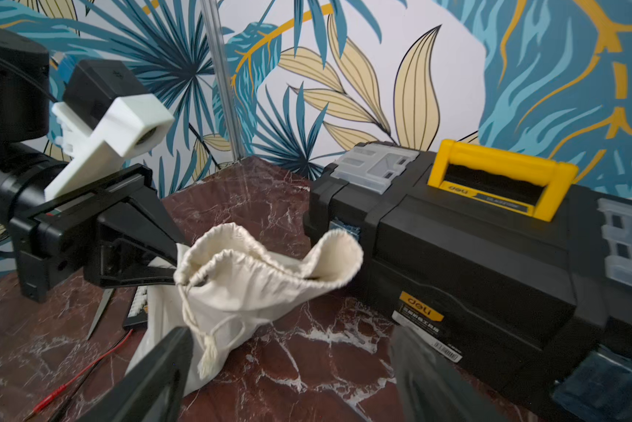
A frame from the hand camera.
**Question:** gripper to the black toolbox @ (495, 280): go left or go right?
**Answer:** Right.

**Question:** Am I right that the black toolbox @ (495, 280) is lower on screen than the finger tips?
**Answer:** No.

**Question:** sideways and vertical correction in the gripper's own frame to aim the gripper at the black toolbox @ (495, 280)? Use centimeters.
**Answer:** Right: 19.4cm; down: 8.3cm.

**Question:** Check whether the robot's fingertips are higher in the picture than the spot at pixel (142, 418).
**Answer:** Yes.

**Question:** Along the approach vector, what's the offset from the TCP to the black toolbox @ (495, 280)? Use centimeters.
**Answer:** 11.7cm.

